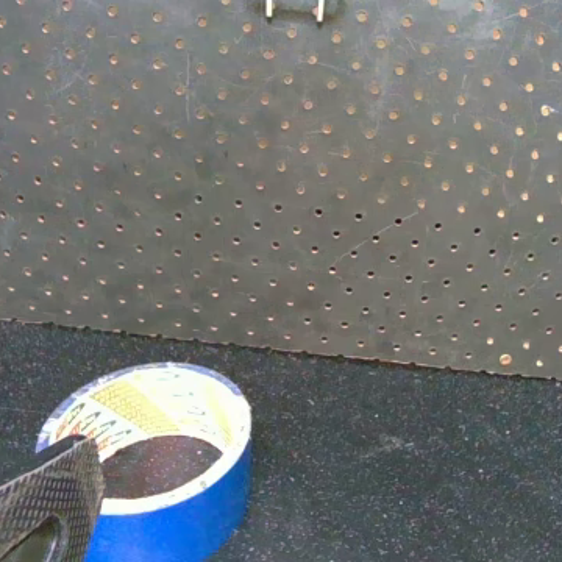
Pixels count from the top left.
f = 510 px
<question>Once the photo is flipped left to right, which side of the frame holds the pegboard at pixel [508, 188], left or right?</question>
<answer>left</answer>
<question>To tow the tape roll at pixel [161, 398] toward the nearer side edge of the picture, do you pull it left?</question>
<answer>yes</answer>
